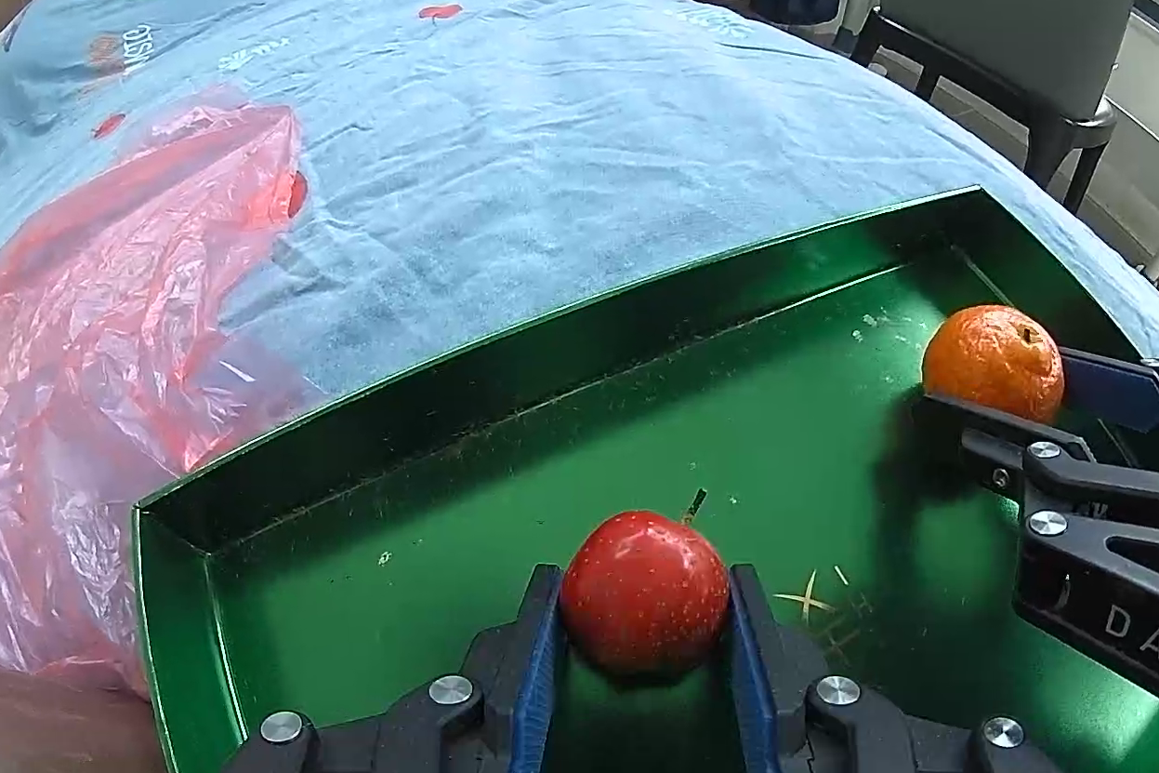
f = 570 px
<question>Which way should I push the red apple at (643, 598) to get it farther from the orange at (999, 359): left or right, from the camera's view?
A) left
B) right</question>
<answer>A) left</answer>
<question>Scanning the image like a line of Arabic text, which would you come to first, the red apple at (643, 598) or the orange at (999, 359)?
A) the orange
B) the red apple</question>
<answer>A) the orange</answer>
